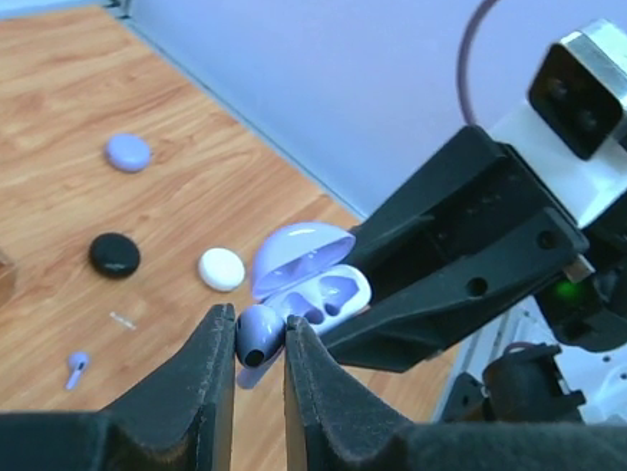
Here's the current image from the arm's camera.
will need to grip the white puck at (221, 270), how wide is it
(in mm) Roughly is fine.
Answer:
47 millimetres.
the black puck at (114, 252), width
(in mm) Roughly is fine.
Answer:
46 millimetres.
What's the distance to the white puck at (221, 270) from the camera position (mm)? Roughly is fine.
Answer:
574 millimetres.
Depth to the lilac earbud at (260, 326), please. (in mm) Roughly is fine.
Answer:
137 millimetres.
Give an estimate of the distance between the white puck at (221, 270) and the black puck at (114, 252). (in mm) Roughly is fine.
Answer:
111 millimetres.
